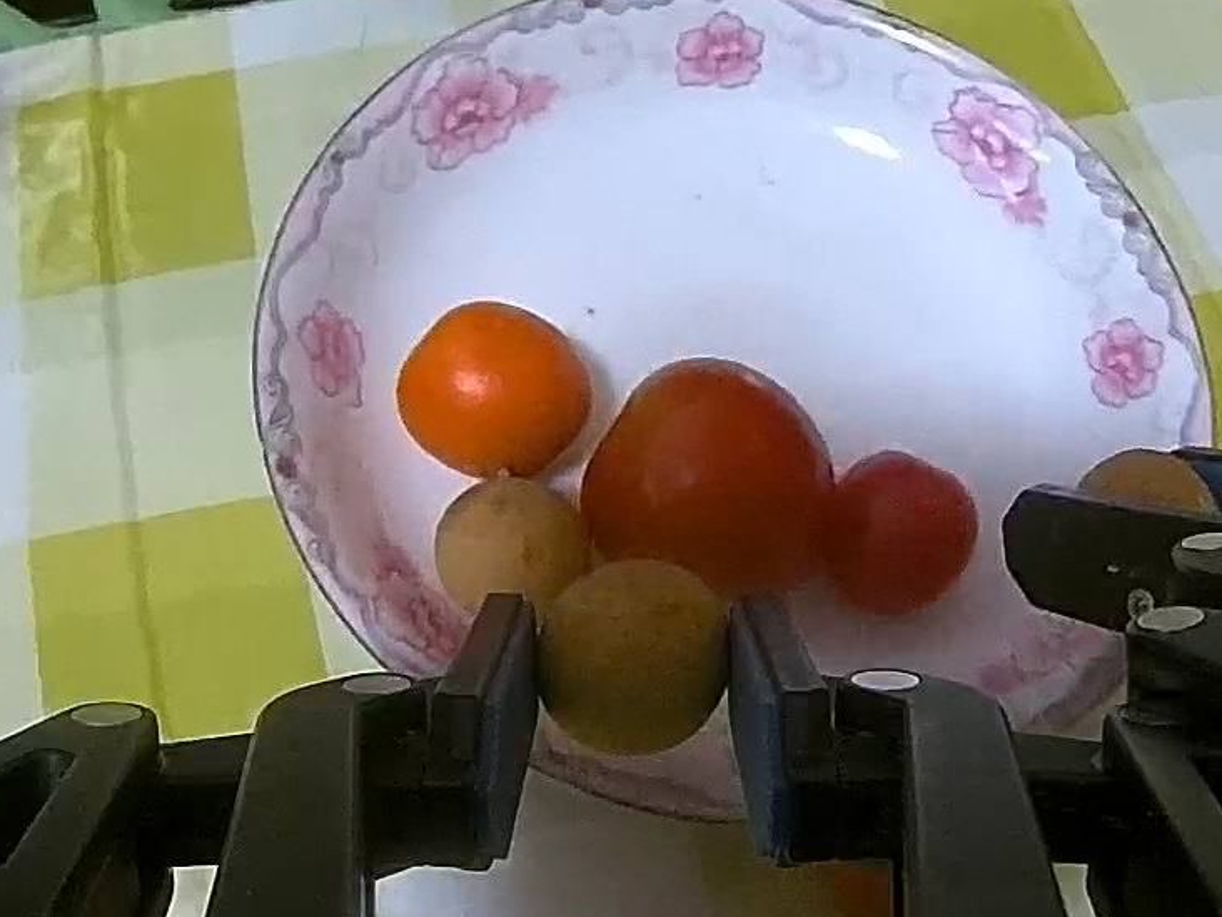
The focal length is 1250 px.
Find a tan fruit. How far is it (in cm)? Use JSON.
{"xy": [628, 655], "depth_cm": 14.5}
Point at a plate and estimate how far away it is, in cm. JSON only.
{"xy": [999, 149], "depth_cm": 27.2}
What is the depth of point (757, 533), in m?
0.205
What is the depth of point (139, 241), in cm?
26.3
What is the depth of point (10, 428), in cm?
23.5
